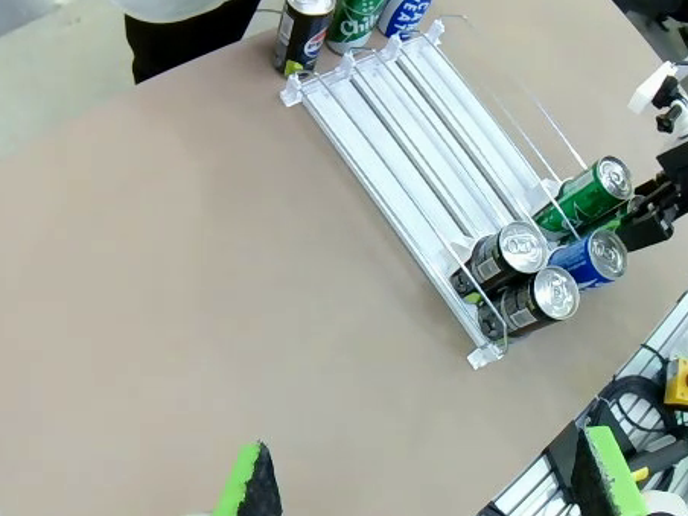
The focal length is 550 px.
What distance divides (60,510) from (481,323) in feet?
1.54

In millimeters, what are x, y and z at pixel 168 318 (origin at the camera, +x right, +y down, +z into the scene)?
(-170, 57, 512)

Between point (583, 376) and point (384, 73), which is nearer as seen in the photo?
point (583, 376)

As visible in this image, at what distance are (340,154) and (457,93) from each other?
19.1 cm

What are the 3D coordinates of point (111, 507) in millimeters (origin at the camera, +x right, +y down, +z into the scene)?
(-219, 226, 443)

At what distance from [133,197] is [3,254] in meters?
0.15

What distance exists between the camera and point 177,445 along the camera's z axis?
47.7cm

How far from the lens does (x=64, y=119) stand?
146.0cm

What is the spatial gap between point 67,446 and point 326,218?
1.148 feet

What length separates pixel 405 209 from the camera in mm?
607

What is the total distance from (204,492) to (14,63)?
1607mm

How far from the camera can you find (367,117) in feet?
2.08

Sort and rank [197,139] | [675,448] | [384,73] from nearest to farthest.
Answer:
[197,139] → [384,73] → [675,448]

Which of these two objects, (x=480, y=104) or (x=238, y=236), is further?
(x=480, y=104)

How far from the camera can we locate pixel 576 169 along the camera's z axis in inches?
27.84

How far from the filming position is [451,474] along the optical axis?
532 millimetres

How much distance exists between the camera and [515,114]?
2.321 feet

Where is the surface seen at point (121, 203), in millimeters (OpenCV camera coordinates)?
(-229, -58, 534)

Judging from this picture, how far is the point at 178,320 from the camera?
0.51 metres

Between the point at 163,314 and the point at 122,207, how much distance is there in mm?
120

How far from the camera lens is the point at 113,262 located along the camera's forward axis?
20.25 inches

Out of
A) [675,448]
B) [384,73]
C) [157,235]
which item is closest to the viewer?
[157,235]

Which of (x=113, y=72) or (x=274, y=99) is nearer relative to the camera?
(x=274, y=99)
